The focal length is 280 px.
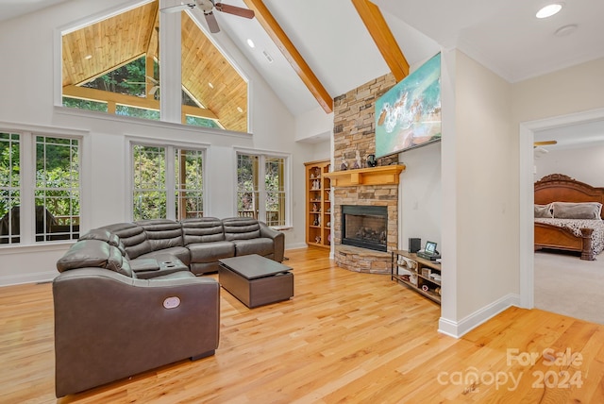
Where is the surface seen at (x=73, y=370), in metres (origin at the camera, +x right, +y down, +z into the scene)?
(-1.45, 1.07, 1.77)

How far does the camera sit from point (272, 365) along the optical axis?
2.14 metres

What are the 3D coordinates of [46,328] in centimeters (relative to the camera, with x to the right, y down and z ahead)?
(-254, 126, 278)

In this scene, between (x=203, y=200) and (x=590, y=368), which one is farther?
(x=203, y=200)

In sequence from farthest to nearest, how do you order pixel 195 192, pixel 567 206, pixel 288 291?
pixel 567 206
pixel 195 192
pixel 288 291

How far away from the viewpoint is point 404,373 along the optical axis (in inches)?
80.0

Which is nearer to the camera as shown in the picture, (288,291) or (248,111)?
(288,291)

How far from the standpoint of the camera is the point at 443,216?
8.73 ft

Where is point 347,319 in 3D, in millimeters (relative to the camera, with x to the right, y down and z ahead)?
(481, 1235, 2932)

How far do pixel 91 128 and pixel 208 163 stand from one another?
203cm

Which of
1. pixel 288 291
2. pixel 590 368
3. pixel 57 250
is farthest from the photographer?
pixel 57 250

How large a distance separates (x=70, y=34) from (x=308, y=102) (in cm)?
445

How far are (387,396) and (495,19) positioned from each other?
2941 millimetres

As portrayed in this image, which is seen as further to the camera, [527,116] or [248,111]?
[248,111]

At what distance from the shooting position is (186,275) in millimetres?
3074

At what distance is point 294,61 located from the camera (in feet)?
18.0

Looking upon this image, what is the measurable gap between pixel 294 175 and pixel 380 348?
5279 millimetres

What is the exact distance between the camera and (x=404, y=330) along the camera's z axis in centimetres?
268

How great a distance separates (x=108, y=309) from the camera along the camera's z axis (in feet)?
5.98

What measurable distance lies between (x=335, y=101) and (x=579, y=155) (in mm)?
6933

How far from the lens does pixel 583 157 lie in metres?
7.38

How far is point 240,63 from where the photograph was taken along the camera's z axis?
6.43 m

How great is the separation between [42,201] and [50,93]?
1.71 meters
